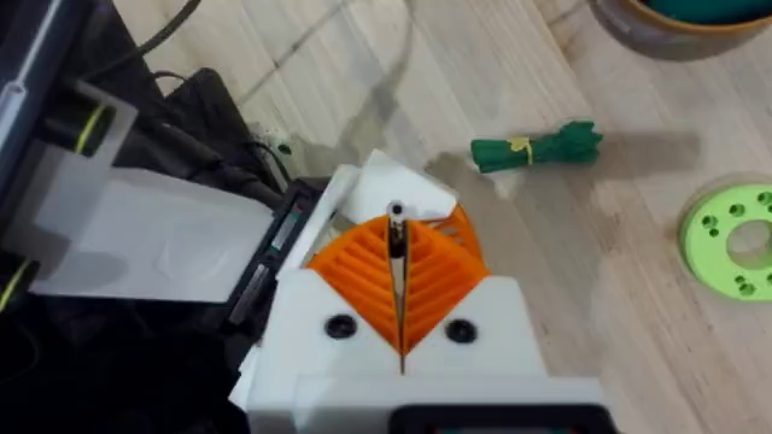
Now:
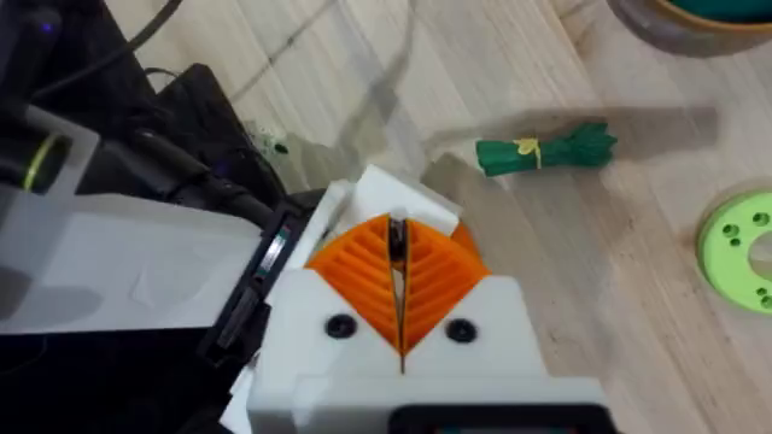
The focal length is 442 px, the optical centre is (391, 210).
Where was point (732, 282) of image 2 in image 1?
[712, 271]
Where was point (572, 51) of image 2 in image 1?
[560, 56]
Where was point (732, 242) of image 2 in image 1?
[711, 233]
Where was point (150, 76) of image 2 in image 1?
[158, 80]
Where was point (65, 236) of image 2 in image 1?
[104, 199]
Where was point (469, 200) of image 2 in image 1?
[465, 195]
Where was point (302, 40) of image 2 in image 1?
[306, 46]
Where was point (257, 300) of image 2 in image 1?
[269, 277]
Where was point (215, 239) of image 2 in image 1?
[233, 213]
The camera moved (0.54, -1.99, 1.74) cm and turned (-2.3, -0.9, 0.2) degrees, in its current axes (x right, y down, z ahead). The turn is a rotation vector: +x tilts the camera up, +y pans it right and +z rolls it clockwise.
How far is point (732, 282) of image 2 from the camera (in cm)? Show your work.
Same point in image 1: (712, 271)
Lens distortion: small
With the camera's turn undone = (712, 271) rotated by (2.3, 0.9, -0.2) degrees = (721, 252)
Shift in y = 252 - 282 = -30 px
Pixels from centre = 252 - 210 = 42 px
Depth = (focal length · move down - pixels from centre · move ahead) / shift = (442 · (-1.99) - 42 · 1.74) / (-30) = (-879.58 - 73.08) / (-30) = -952.66 / (-30) = 31.8 cm
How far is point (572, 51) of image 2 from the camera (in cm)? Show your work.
Same point in image 1: (560, 56)
Lens distortion: small
With the camera's turn undone = (560, 56) rotated by (2.3, 0.9, -0.2) degrees = (570, 34)
Shift in y = 34 - 51 = -17 px
Pixels from centre = 34 - 210 = -176 px
Depth = (focal length · move down - pixels from centre · move ahead) / shift = (442 · (-1.99) - (-176) · 1.74) / (-17) = (-879.58 - (-306.24)) / (-17) = -573.34 / (-17) = 33.7 cm
